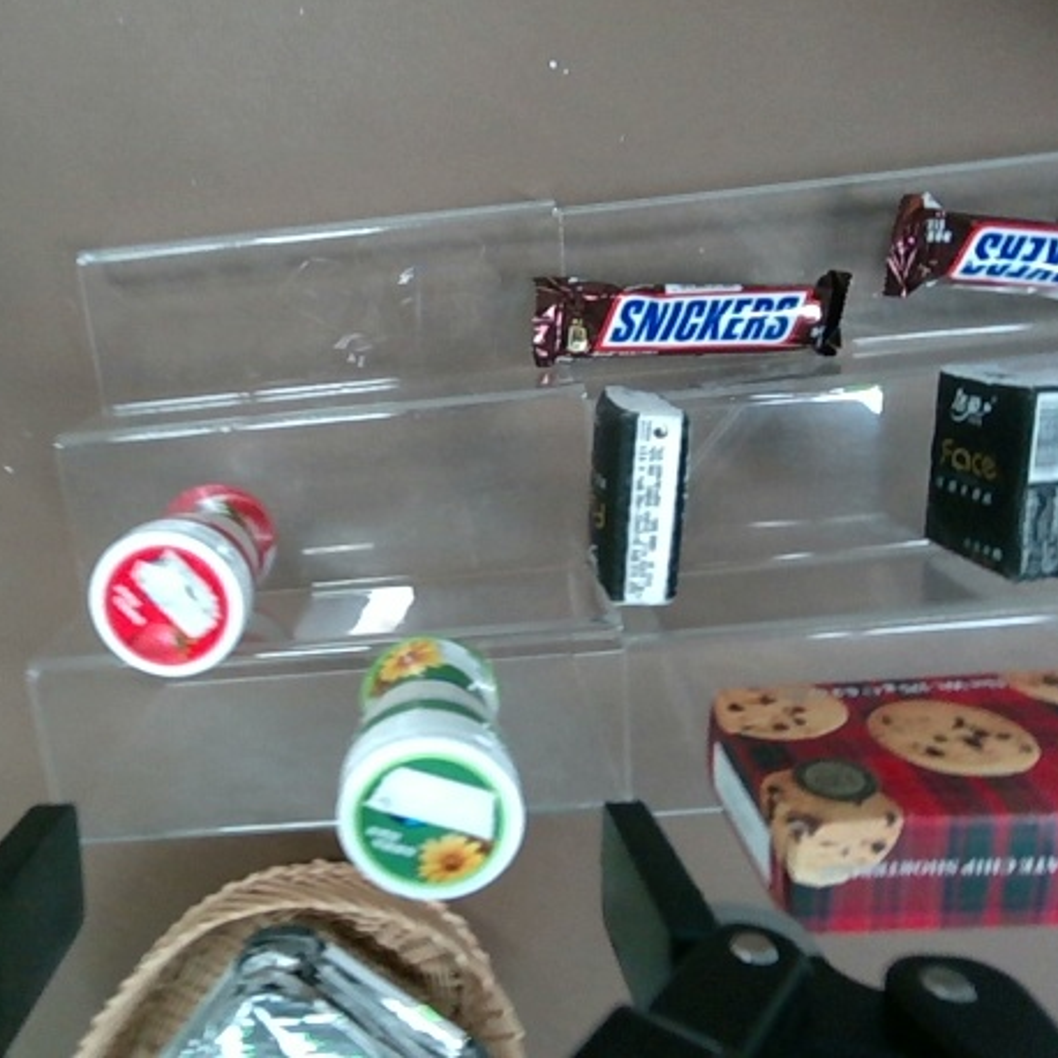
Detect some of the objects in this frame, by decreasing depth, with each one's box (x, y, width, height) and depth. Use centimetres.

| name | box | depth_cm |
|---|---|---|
| wicker basket | [74, 862, 450, 196] | 51.9 |
| silver foil packet | [162, 926, 325, 132] | 44.9 |
| Snickers chocolate bar | [534, 270, 316, 97] | 41.3 |
| small black box | [589, 386, 99, 219] | 32.6 |
| white bottle red lid | [88, 485, 187, 192] | 31.1 |
| white bottle green lid | [335, 686, 192, 215] | 25.8 |

